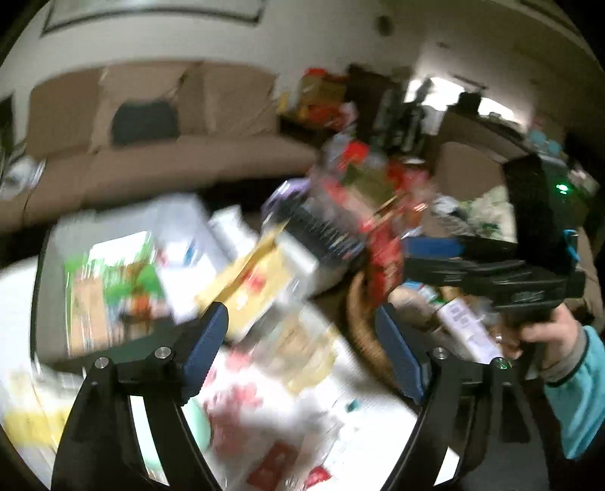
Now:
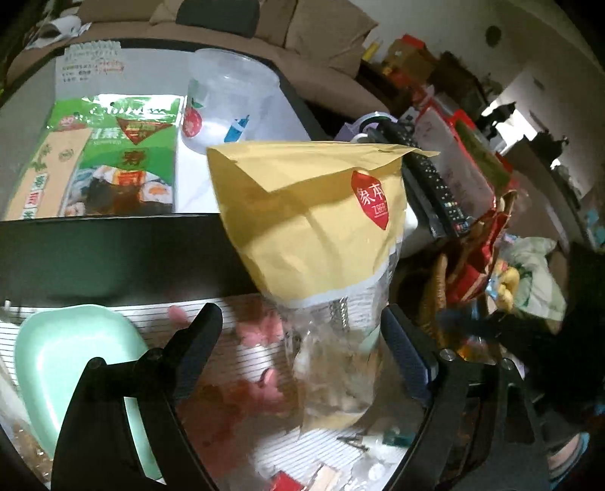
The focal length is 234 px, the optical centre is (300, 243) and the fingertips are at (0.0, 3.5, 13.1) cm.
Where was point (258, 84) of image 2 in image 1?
[189, 218]
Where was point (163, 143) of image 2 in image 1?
[150, 276]
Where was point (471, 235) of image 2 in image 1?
[368, 252]
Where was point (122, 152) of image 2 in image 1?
[129, 289]
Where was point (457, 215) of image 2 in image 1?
[346, 246]
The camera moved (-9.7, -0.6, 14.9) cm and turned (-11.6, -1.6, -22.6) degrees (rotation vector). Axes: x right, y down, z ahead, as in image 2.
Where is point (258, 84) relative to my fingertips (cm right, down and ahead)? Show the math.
In image 1: (189, 218)
Lens distortion: too large to triangulate
Depth ≈ 20.8 cm
Right of the camera ≈ -4.6 cm
Down from the camera ≈ -17.2 cm
Offset = (right, down, depth) − fingertips = (-4.6, -17.2, 20.8) − (0.0, 3.5, 13.1) = (-4.6, -20.7, 7.7) cm
If I closed now, would that point be between the fingertips? no
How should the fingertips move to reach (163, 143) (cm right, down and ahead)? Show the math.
In image 1: (150, 276)
Lens distortion: too large to triangulate
Depth ≈ 22.7 cm
Right of the camera ≈ -16.5 cm
Down from the camera ≈ -11.9 cm
Offset = (right, down, depth) − fingertips = (-16.5, -11.9, 22.7) − (0.0, 3.5, 13.1) = (-16.5, -15.4, 9.6) cm
If I closed now, would that point be between the fingertips? no
